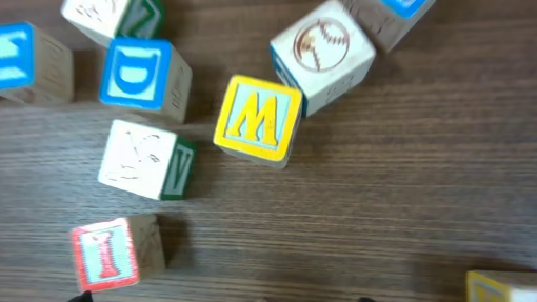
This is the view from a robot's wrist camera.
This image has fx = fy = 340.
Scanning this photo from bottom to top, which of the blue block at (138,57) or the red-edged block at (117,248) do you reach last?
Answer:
The blue block
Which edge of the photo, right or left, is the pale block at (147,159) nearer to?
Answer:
Left
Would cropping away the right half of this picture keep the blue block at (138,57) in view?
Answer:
Yes
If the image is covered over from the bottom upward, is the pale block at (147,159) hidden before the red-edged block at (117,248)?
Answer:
No
